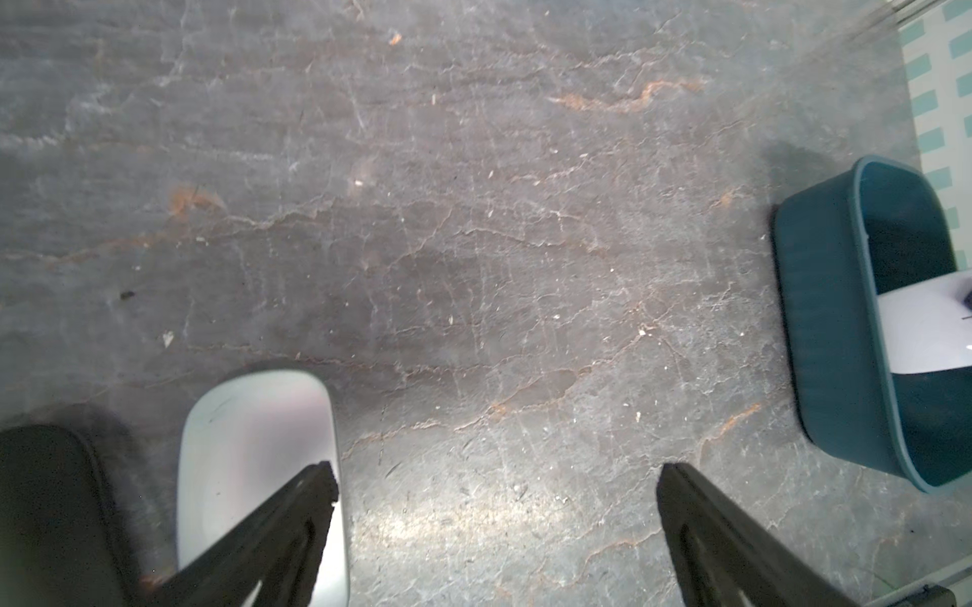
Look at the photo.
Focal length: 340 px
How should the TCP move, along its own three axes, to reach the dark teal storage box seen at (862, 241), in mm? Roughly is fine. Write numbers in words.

two hundred seventy-three millimetres right, eight millimetres up and one hundred seventy-six millimetres forward

